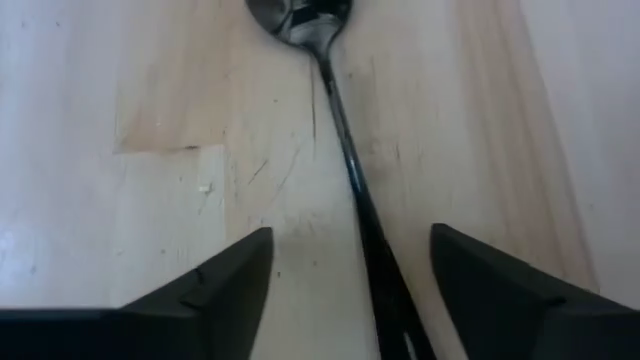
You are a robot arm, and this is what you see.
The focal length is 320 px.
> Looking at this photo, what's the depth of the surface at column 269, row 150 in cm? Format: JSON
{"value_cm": 9.5}
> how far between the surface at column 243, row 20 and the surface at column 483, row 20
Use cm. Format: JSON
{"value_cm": 7.5}
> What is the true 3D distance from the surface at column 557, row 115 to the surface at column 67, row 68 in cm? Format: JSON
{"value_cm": 15.9}
